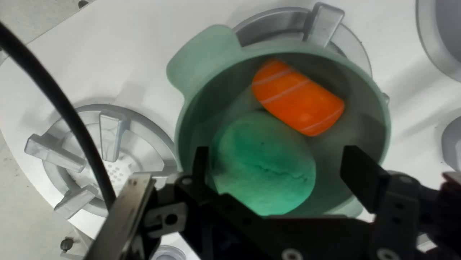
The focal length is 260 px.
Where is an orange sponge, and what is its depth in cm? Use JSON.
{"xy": [293, 98], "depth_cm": 14.5}
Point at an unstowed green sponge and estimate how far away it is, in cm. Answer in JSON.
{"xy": [263, 163], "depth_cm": 13.9}
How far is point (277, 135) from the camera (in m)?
0.148
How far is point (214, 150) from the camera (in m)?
0.157
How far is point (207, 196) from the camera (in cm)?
10.1
